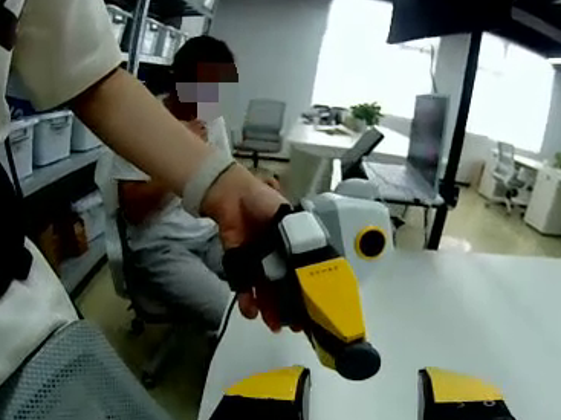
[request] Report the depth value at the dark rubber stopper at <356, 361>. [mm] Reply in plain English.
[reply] Relative to the camera, the dark rubber stopper at <356, 361> sits at a depth of 121 millimetres.
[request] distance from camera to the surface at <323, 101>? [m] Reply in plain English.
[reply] The surface at <323, 101> has a depth from the camera of 4.206 metres.
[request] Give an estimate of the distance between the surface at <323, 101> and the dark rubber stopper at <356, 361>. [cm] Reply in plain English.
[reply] The distance separating the surface at <323, 101> and the dark rubber stopper at <356, 361> is roughly 439.4 centimetres.
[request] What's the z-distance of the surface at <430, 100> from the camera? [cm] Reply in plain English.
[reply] Along the camera's viewing axis, the surface at <430, 100> is 79.7 centimetres out.
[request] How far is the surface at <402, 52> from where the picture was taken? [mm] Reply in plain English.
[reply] Relative to the camera, the surface at <402, 52> sits at a depth of 3857 millimetres.
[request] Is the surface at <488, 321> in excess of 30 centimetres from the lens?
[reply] Yes.
